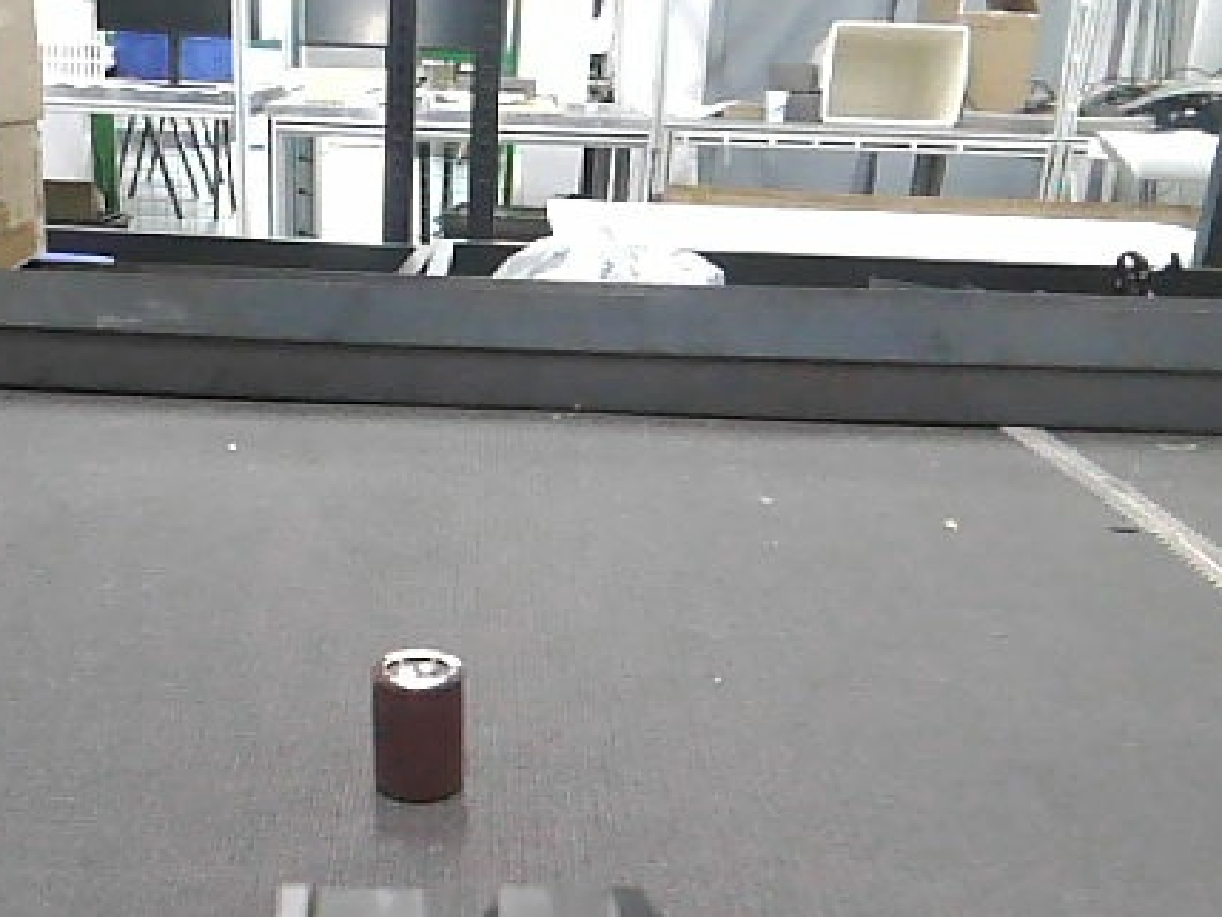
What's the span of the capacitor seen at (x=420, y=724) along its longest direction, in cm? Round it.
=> 5 centimeters end to end.
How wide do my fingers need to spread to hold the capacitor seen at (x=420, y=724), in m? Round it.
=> Close to 0.03 meters.
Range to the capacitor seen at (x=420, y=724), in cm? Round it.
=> Roughly 45 centimeters from the viewpoint.
